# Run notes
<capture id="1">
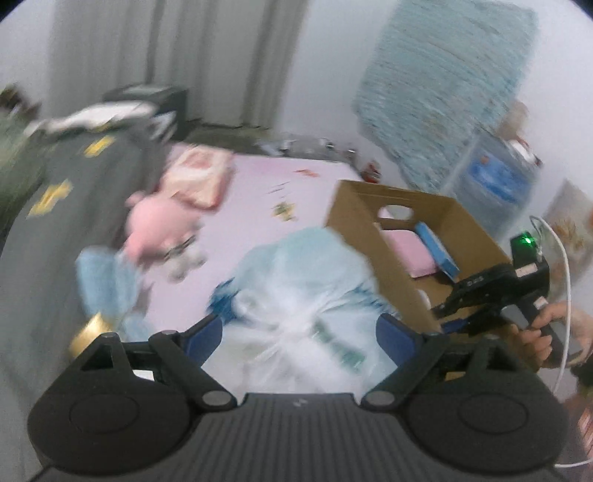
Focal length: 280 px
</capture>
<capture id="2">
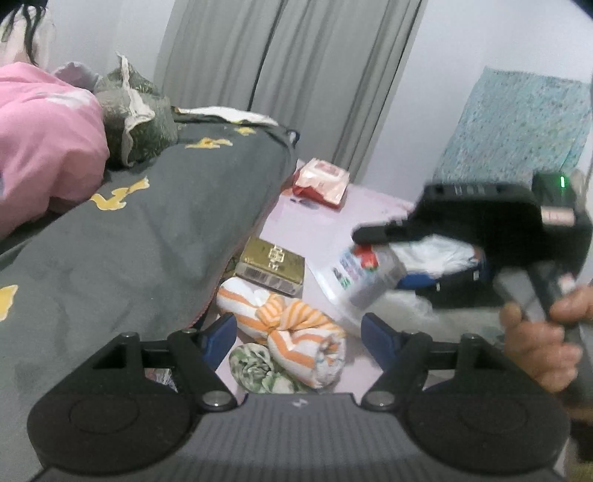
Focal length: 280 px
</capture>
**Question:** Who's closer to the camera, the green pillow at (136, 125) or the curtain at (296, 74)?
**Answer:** the green pillow

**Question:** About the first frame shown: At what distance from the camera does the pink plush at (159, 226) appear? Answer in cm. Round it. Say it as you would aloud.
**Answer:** thirty-six centimetres

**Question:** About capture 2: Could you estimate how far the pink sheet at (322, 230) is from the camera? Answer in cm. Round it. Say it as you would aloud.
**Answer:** forty-nine centimetres

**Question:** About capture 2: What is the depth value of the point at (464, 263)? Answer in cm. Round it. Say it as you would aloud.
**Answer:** thirty centimetres

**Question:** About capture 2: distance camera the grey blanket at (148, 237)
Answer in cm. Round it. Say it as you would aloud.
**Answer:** twenty-one centimetres

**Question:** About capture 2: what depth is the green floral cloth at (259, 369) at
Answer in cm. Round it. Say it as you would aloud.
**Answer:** twenty centimetres

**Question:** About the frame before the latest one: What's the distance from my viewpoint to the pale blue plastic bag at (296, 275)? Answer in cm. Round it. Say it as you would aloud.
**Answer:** twenty-eight centimetres

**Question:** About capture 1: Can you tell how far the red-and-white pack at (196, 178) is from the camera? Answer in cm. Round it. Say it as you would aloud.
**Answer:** forty-six centimetres

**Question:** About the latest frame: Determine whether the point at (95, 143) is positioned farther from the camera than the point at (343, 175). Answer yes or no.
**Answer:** no

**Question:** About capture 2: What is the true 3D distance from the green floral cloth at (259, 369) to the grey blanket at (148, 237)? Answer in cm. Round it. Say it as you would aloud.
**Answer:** fourteen centimetres

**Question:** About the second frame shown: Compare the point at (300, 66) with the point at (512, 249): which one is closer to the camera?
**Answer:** the point at (512, 249)

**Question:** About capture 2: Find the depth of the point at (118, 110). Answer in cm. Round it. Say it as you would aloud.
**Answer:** thirty-two centimetres

